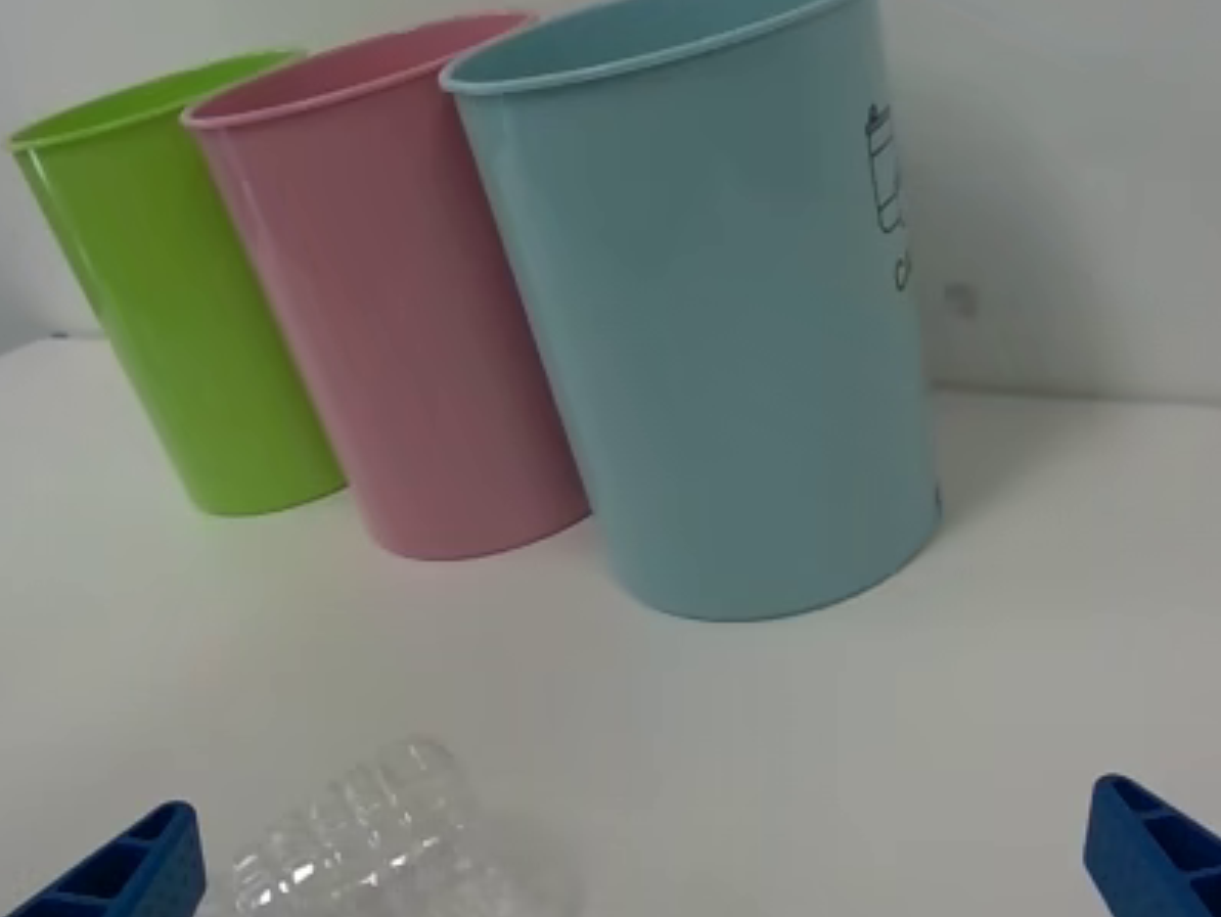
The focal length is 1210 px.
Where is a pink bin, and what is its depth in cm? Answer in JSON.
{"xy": [360, 207], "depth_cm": 49.7}
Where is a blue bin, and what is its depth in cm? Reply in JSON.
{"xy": [710, 246], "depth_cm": 40.8}
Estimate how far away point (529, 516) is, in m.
0.574
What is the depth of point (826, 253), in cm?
41.7
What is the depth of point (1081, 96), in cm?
50.1
